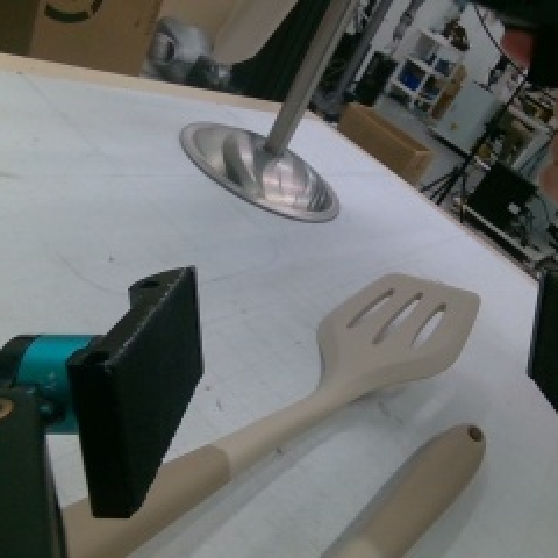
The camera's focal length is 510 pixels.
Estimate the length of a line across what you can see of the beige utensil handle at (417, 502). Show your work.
Actual size ≈ 1.9 cm
Opposite edges: (397, 485), (436, 518)
Apparent size = √((436 - 397)² + (518 - 485)²) = 51 px
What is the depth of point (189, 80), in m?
2.357
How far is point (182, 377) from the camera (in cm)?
9.3
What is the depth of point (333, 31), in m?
0.389
